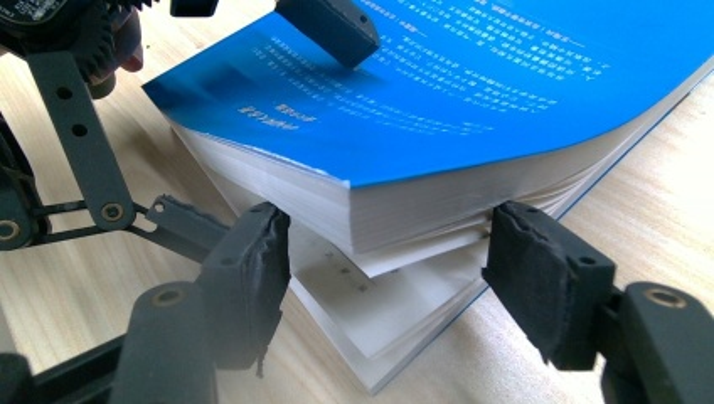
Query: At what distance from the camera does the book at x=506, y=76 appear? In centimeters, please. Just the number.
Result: 14.4
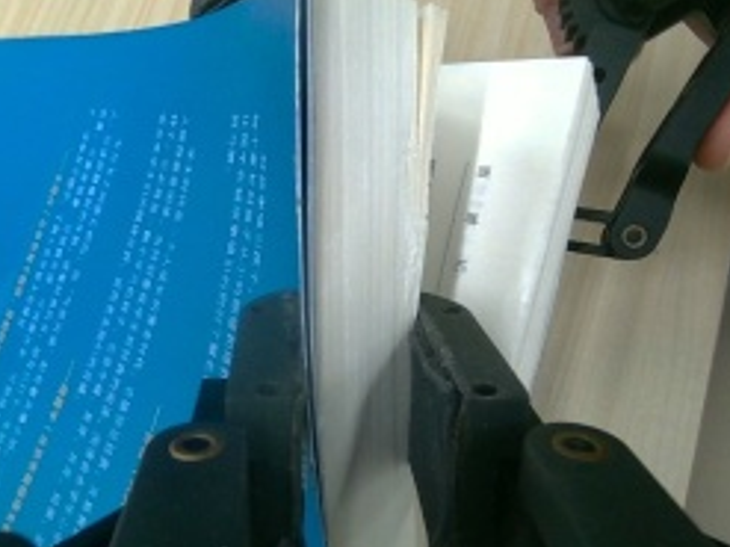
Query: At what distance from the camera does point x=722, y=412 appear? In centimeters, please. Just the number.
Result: 32.2
